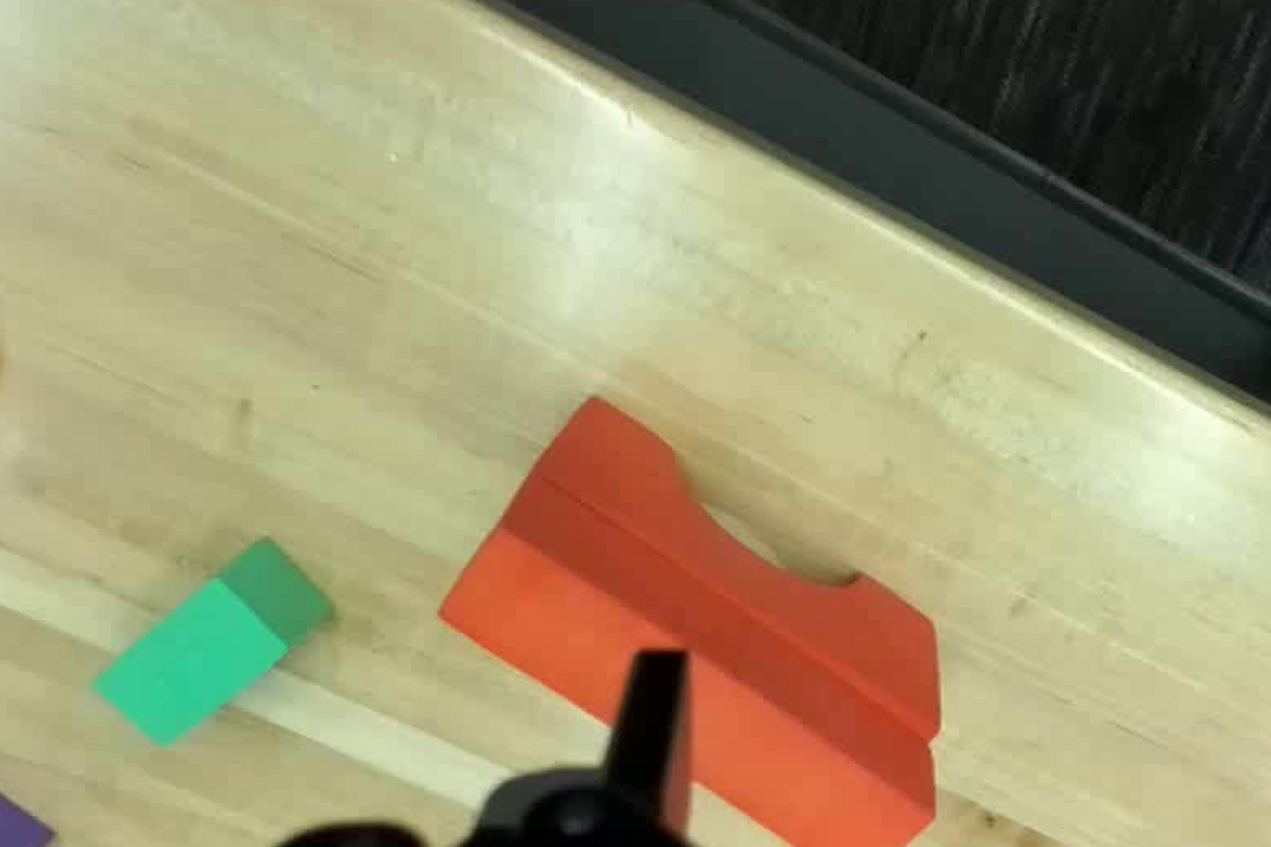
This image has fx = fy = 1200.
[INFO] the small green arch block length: 8.3 cm
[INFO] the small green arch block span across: 3.7 cm
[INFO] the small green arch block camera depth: 43.0 cm
